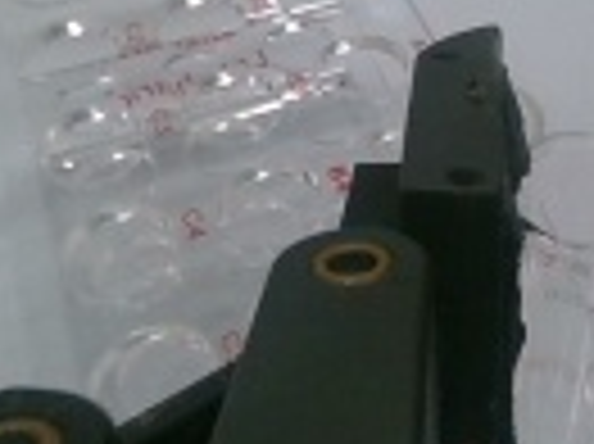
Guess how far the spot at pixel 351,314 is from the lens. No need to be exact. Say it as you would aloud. Seven centimetres
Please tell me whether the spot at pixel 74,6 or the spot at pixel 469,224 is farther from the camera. The spot at pixel 74,6
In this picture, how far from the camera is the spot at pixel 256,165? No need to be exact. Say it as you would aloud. Seventeen centimetres
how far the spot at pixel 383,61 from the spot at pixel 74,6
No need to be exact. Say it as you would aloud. Six centimetres
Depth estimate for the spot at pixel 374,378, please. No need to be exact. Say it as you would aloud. Six centimetres
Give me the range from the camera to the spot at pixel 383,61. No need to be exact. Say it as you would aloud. Eighteen centimetres
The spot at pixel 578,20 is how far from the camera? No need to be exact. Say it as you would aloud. Twenty-eight centimetres
